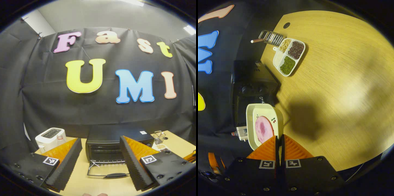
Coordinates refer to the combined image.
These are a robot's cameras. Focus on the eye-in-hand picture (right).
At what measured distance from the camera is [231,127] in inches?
26.28

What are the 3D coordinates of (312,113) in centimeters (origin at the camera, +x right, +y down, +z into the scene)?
(4.9, 5.2, 24.9)

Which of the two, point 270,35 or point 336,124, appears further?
point 270,35

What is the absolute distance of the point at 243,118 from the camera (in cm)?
37.5

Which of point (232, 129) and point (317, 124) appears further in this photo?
point (232, 129)

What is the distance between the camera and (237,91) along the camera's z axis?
250mm

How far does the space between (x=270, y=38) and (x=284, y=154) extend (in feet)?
1.41

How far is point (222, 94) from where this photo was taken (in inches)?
19.79

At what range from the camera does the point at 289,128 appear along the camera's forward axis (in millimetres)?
333

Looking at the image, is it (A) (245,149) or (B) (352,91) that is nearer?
(B) (352,91)

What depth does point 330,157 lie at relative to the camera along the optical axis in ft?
0.61

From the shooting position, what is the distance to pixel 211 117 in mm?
502

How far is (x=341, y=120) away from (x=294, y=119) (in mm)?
170

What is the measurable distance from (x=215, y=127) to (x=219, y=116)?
0.17m

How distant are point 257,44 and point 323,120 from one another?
563 mm

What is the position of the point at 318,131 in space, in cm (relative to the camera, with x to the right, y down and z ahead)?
(6.9, 11.0, 23.2)

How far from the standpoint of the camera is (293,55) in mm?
273

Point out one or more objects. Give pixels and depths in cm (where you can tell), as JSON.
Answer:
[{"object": "pink round ham slice", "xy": [263, 129], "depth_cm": 16.6}, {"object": "wire rack", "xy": [271, 38]}]
